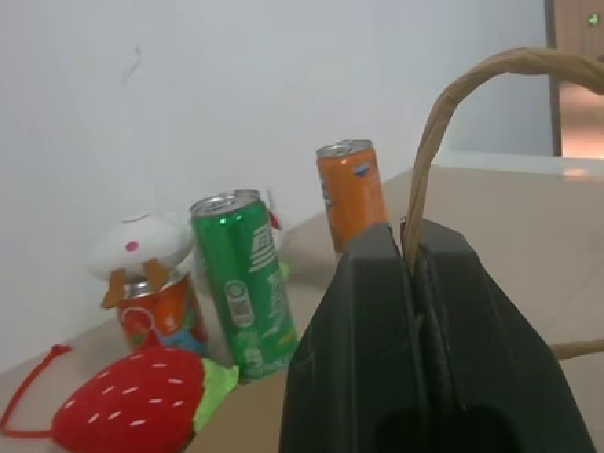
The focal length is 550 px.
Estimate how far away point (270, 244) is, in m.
0.412
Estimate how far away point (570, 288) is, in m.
0.466
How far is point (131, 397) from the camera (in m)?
0.352
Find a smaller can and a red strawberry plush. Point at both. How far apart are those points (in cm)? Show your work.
Smaller can: pixel (346, 161), depth: about 49.6 cm
Red strawberry plush: pixel (147, 402), depth: about 34.9 cm
Offset in the image plane: about 21.1 cm
Depth offset = 49.6 - 34.9 = 14.7 cm
Straight-line distance = sqrt(offset in the image plane^2 + depth offset^2) = sqrt(21.1^2 + 14.7^2) = 25.7 cm
